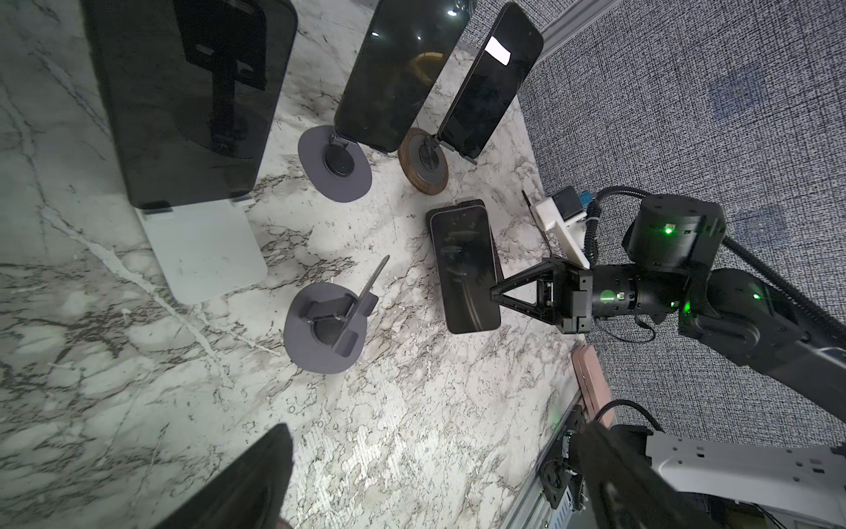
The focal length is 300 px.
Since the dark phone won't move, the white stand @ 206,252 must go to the right in the image to meet it.
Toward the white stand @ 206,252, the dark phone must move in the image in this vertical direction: down.
